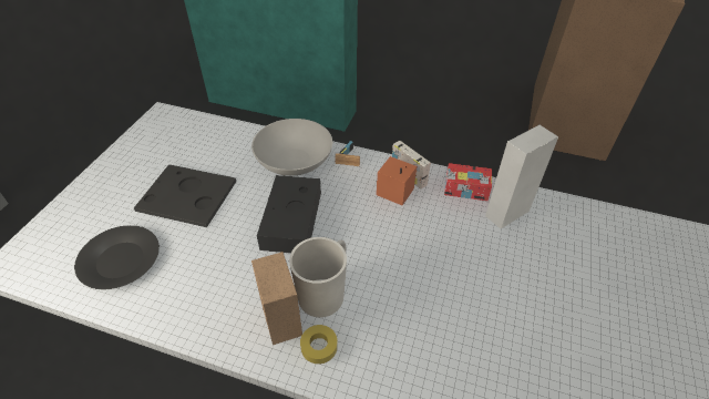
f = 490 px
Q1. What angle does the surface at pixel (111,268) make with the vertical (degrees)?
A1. 90 deg

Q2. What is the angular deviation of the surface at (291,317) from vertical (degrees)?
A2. 0 deg

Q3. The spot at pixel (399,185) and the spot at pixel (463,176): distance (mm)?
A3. 154 mm

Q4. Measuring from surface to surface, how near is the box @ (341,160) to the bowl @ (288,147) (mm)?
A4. 15 mm

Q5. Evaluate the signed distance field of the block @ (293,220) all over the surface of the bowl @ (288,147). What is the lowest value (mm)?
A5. 11 mm

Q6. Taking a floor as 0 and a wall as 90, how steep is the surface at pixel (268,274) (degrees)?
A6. 0 deg

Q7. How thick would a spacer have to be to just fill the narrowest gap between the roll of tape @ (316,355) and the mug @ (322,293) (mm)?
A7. 24 mm

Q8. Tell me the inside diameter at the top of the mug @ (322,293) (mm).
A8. 91 mm

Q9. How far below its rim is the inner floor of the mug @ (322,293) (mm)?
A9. 118 mm

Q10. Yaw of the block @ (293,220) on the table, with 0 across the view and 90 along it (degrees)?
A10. 84 deg

